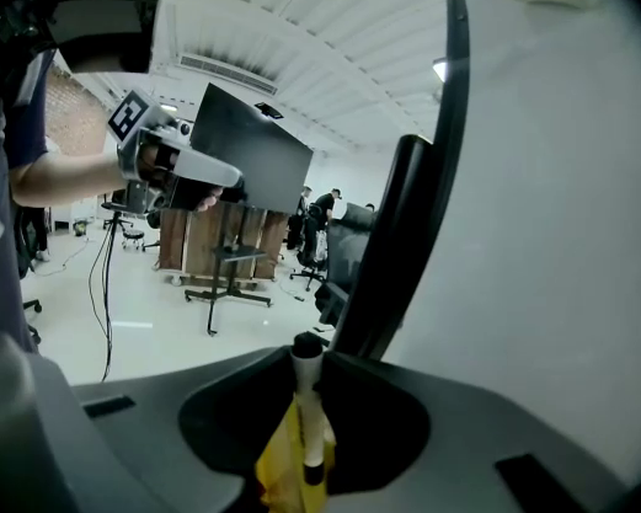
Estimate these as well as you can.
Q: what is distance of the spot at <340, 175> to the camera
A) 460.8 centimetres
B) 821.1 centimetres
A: A) 460.8 centimetres
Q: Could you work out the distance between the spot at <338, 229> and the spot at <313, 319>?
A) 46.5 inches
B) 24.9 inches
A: A) 46.5 inches
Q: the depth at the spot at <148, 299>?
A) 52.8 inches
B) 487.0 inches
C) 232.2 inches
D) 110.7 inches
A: A) 52.8 inches
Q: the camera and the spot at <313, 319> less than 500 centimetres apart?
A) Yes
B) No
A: A) Yes
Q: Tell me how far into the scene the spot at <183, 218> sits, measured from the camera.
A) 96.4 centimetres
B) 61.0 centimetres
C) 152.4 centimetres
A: C) 152.4 centimetres
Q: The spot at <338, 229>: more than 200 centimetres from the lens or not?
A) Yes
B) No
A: B) No
